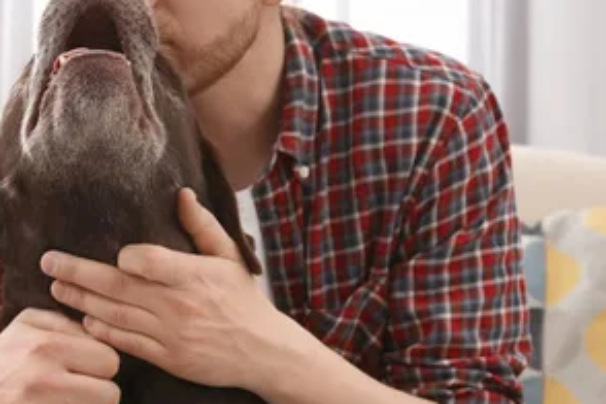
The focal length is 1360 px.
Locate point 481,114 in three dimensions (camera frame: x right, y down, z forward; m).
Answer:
(0.21, -0.10, 1.58)

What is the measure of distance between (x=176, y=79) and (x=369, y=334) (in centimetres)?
38

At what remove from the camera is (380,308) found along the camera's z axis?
5.04ft

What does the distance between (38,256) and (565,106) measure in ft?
8.87

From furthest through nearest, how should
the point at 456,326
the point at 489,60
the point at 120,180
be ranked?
1. the point at 489,60
2. the point at 456,326
3. the point at 120,180

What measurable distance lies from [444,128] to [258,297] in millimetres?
340

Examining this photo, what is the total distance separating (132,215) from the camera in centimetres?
126

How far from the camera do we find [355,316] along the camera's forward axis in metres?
1.52

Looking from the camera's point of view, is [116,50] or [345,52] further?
[345,52]

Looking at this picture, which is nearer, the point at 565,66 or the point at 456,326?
the point at 456,326

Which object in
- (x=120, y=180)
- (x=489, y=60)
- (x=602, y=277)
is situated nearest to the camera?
(x=120, y=180)

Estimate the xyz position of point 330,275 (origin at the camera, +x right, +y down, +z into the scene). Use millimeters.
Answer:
(32, 83, 1549)

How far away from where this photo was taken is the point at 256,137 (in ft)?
5.34

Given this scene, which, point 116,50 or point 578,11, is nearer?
point 116,50

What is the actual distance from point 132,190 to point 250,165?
37cm

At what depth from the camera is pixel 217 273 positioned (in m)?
1.30

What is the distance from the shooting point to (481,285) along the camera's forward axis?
150cm

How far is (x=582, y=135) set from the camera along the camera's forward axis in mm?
3808

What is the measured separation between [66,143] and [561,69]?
2.73 m

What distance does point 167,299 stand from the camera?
1262 millimetres

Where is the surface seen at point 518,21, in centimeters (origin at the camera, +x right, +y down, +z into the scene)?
(61, -51, 382)

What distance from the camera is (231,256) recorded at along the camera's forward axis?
1.33 metres

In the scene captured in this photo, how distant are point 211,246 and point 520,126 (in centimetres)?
262
